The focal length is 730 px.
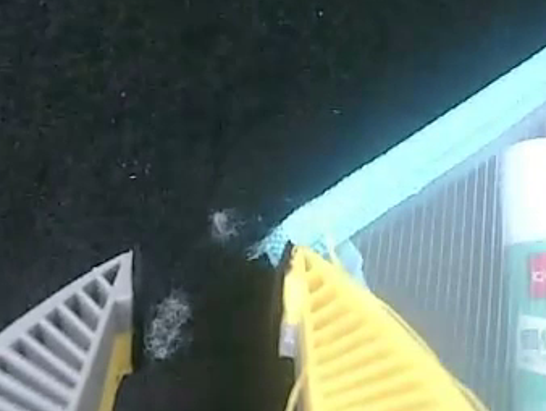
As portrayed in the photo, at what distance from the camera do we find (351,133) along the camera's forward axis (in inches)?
6.99

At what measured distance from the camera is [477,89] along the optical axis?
0.18m

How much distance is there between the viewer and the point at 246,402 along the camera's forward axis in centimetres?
15.8

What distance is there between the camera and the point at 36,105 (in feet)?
0.57

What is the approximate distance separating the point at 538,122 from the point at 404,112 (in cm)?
3.0

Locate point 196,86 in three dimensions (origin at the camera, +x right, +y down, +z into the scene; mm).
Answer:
(-19, -29, 178)

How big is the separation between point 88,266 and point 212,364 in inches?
1.40

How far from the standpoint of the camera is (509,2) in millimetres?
191

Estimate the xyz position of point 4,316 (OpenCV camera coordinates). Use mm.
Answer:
(-59, 24, 160)

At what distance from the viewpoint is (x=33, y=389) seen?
96mm

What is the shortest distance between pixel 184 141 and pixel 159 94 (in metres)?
0.01

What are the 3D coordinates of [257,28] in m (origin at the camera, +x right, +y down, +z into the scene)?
(-0.004, -0.045, 0.184)

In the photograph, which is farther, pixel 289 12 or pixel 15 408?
pixel 289 12

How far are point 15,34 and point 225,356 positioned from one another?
0.10 metres

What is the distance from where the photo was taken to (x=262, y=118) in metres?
0.18

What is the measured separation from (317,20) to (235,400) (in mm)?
94

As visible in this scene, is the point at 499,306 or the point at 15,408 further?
the point at 499,306

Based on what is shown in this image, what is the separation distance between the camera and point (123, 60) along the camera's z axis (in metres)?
0.18

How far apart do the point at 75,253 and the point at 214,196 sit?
0.03 meters

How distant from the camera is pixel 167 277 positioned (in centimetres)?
16.4
